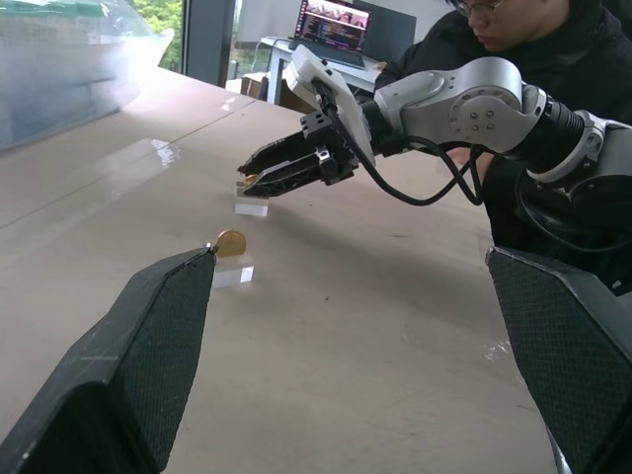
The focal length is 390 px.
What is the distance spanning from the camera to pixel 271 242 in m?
0.331

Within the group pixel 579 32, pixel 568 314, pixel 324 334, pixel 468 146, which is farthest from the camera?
pixel 579 32

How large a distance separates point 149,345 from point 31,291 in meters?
0.225

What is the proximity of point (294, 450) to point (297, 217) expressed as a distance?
0.221m

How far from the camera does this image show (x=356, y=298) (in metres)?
0.295

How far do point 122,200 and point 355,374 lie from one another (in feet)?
0.804

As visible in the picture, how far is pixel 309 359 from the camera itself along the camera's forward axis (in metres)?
0.238

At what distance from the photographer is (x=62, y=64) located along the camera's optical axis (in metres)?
0.362

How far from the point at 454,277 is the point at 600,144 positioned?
15.1 centimetres

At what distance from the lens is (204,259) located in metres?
0.094

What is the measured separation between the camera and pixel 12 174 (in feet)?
1.088

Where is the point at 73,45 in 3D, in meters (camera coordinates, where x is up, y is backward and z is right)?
(0.183, -0.364, -0.232)

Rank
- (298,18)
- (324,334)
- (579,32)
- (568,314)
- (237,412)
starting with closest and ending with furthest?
1. (568,314)
2. (237,412)
3. (324,334)
4. (579,32)
5. (298,18)

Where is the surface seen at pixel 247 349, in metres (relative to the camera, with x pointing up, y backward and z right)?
(-0.067, -0.235, -0.042)

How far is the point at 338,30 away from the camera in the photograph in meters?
1.458

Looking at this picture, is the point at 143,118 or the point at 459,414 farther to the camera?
the point at 143,118

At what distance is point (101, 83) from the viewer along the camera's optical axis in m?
0.422

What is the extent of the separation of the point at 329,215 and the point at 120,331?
33.1 centimetres

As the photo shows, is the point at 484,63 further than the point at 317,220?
No

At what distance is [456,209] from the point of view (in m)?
0.463

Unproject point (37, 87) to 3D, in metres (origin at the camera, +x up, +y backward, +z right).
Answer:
(0.135, -0.344, -0.252)

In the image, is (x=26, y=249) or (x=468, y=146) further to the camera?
(x=468, y=146)

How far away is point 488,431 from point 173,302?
0.719 ft
